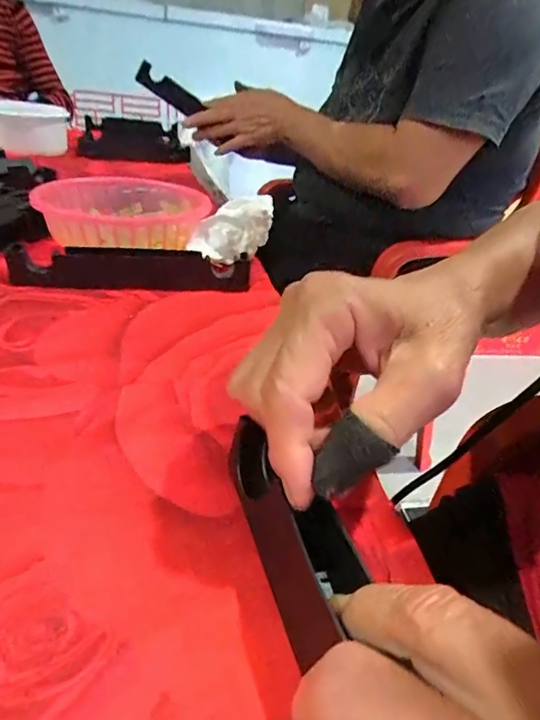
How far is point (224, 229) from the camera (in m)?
0.453
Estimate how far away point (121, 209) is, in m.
0.474
